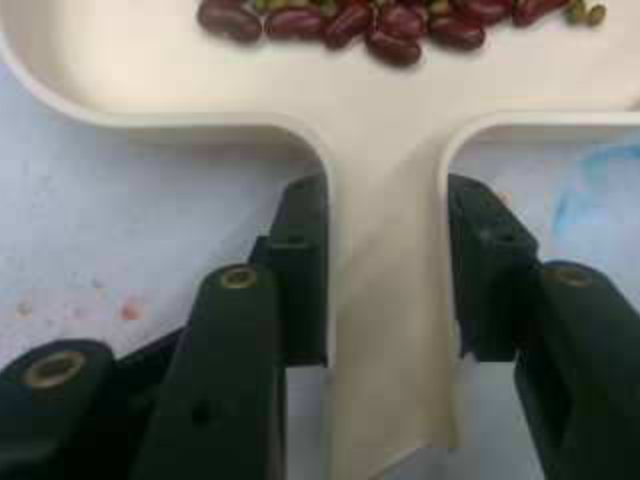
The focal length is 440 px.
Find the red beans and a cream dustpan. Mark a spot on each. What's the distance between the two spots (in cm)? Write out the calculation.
Red beans: pixel (381, 31), depth ≈ 10.3 cm
Cream dustpan: pixel (377, 131), depth ≈ 10.4 cm
Gap across the image ≈ 2.4 cm
Depth gap = 10.4 − 10.3 = 0.1 cm
Distance = √(gap across the image² + depth gap²) = √(2.4² + 0.1²) = 2.4 cm
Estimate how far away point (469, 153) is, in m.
0.104
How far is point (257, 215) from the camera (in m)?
0.110
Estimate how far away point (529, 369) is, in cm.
7.4
